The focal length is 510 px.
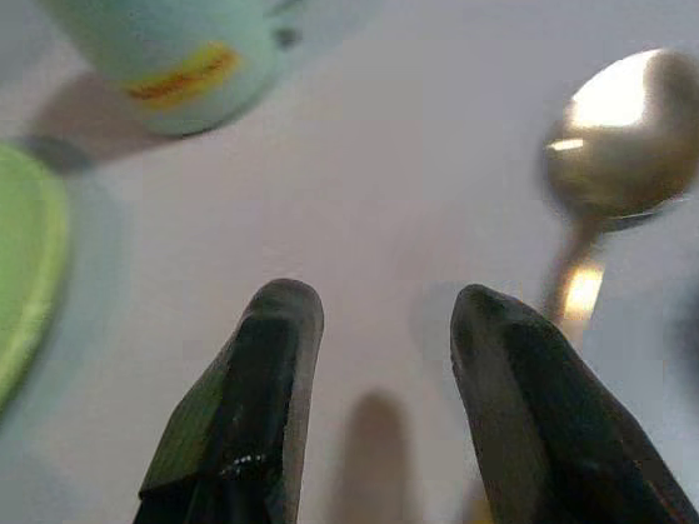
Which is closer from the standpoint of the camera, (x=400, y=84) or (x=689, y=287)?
(x=689, y=287)

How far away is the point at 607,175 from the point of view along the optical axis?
0.134 m

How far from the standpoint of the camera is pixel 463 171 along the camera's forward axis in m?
0.152

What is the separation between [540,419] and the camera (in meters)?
0.062

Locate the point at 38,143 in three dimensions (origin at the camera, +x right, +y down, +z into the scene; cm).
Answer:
(-13.9, -5.3, 22.4)

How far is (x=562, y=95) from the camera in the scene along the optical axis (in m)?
0.153

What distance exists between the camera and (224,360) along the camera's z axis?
7.2 centimetres

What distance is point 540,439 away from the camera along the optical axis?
0.061 metres

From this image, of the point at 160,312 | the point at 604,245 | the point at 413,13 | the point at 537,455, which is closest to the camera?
the point at 537,455

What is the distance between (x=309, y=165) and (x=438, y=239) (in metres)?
0.055

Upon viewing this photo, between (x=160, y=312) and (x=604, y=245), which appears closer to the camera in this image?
(x=604, y=245)

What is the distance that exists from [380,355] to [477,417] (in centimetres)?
4.4

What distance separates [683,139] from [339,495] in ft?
0.410

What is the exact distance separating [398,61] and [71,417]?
158mm

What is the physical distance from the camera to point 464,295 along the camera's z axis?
0.324 feet

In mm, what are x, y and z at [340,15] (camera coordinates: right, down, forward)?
(-4, -103, 210)

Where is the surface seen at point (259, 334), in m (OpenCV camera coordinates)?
(-0.013, 0.011, 0.076)

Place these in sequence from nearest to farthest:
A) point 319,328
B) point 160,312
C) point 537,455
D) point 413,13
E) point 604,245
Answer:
point 537,455 < point 319,328 < point 604,245 < point 160,312 < point 413,13

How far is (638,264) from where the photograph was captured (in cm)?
12.6

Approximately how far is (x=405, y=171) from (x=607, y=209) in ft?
0.191

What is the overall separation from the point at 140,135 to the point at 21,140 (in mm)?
68

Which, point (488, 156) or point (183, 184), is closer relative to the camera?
point (488, 156)

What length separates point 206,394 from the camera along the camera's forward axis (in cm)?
6.8
